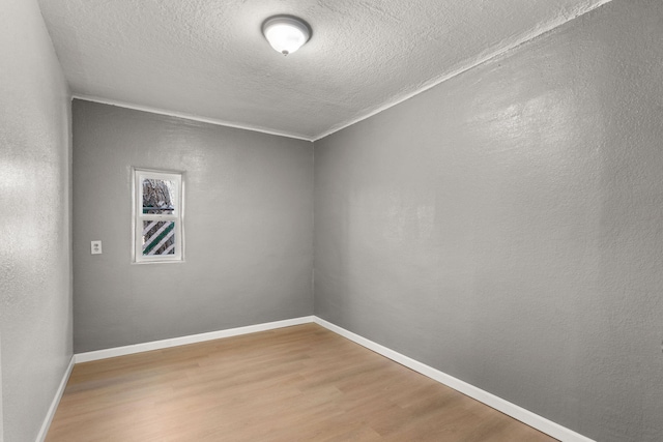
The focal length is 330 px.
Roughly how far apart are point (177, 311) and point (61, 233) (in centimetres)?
149

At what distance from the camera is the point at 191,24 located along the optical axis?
6.93 feet

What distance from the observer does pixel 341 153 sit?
13.6 ft

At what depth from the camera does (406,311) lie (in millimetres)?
3186

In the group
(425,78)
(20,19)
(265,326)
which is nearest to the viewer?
(20,19)

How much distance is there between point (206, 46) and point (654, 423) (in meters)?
3.47

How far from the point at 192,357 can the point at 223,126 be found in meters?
2.62

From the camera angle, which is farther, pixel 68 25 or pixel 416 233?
pixel 416 233

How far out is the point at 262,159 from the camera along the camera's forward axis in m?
4.31

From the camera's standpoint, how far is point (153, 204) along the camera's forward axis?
146 inches

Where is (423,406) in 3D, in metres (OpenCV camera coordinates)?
(0.68, 1.37, 2.47)

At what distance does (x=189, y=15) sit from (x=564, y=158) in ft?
8.08

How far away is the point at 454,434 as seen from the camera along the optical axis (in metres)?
2.14

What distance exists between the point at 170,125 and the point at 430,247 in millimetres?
3070

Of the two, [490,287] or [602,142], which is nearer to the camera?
[602,142]

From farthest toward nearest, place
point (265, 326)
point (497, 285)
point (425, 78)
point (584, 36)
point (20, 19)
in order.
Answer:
1. point (265, 326)
2. point (425, 78)
3. point (497, 285)
4. point (584, 36)
5. point (20, 19)

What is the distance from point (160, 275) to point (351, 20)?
317 cm

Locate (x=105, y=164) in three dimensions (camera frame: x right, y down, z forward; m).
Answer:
(-2.29, -0.58, 3.38)

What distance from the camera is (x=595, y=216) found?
6.32 ft

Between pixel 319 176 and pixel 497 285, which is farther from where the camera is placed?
pixel 319 176

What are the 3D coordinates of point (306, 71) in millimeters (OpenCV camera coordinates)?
(-212, -1249, 2791)

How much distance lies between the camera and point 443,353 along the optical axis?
282 cm

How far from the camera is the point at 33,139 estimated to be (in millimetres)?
1844
